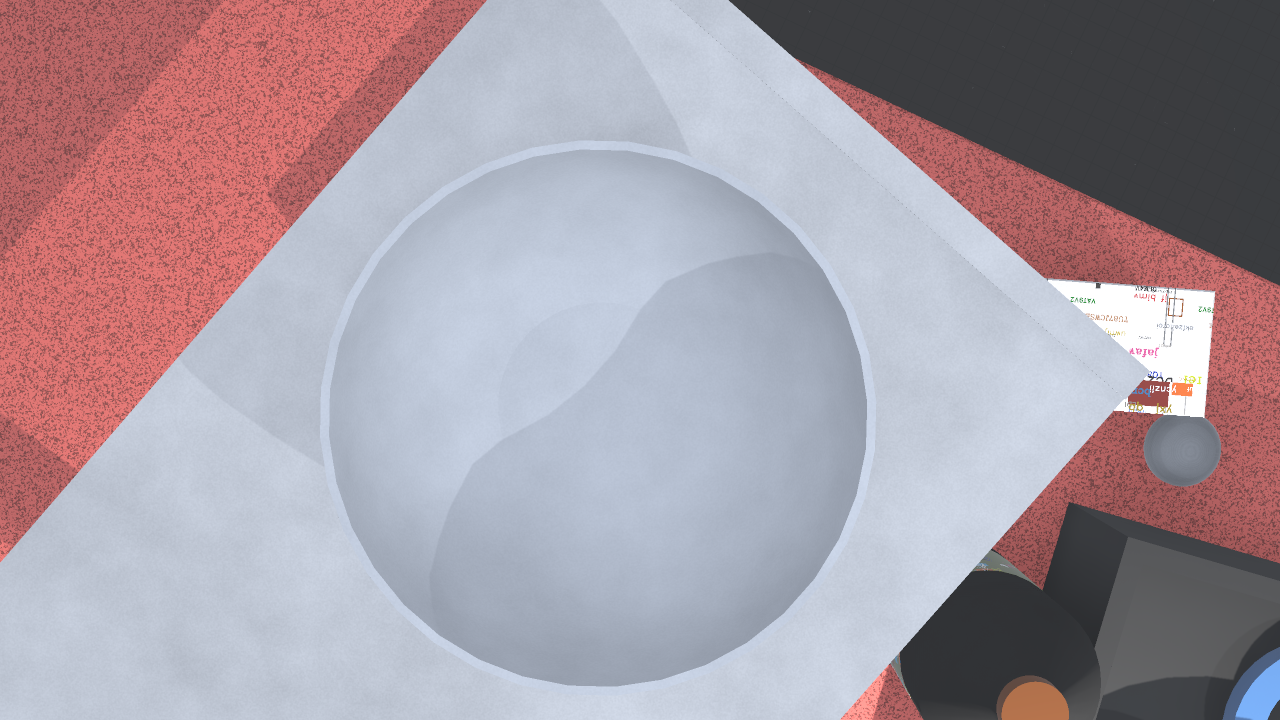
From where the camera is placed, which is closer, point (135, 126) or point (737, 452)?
point (737, 452)

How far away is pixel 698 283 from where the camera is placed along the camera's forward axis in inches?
33.04

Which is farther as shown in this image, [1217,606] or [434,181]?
[1217,606]

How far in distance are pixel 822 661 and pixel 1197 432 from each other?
52.6 cm

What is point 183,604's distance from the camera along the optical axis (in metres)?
0.858

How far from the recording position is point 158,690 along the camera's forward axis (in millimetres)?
859

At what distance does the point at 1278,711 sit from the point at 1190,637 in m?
0.066

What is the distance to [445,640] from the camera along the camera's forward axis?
786 millimetres

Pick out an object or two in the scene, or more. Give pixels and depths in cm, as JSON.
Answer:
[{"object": "bottle", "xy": [1000, 653], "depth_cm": 109.0}, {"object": "bowl", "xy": [598, 418], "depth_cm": 85.0}]

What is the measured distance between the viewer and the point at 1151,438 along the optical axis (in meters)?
1.328

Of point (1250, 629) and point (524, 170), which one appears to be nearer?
point (524, 170)

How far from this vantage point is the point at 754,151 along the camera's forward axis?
33.44 inches

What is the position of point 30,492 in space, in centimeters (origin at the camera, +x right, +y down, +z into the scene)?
(-35.1, 7.6, 136.3)

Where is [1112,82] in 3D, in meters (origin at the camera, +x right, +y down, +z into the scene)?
(0.423, -0.248, 2.118)

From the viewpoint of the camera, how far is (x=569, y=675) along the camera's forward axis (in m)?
0.795

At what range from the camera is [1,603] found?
2.815ft

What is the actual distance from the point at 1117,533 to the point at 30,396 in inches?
24.27

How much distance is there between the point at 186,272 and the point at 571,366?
0.562 metres
